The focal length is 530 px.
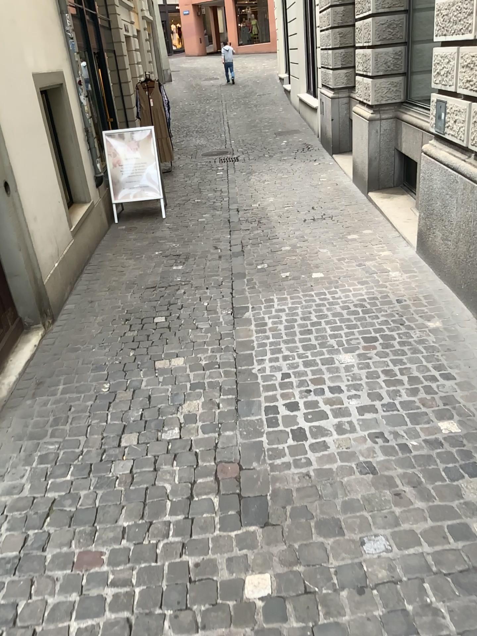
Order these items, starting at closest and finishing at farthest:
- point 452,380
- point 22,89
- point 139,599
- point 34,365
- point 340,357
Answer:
point 139,599 < point 452,380 < point 340,357 < point 34,365 < point 22,89

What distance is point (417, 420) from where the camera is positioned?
2.58m

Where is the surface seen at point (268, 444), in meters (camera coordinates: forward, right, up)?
(2.53, 0.15, -0.64)

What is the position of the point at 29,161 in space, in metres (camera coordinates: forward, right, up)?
(4.06, -1.59, 1.15)

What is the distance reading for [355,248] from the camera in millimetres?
4934

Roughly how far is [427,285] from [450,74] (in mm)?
1483

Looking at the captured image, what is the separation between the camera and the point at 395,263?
4.52m

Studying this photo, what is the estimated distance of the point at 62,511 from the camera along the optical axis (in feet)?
7.29

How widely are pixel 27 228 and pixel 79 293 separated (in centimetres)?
103

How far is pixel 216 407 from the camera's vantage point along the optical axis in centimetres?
285

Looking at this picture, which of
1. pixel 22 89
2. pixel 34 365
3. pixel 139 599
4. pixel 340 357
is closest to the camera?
pixel 139 599

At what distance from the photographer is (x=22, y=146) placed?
12.5 ft

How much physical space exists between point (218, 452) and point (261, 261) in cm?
263

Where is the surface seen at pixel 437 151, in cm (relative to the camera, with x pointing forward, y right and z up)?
(386, 146, 116)

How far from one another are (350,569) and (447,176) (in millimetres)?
2901

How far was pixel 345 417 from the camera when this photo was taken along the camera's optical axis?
2.66 meters

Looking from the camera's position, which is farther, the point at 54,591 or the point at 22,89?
the point at 22,89

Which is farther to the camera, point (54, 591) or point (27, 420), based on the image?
point (27, 420)

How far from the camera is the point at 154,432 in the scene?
106 inches

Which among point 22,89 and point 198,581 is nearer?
point 198,581

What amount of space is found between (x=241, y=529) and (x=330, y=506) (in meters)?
0.37

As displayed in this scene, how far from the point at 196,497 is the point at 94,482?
1.59 feet

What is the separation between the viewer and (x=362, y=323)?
3578 millimetres
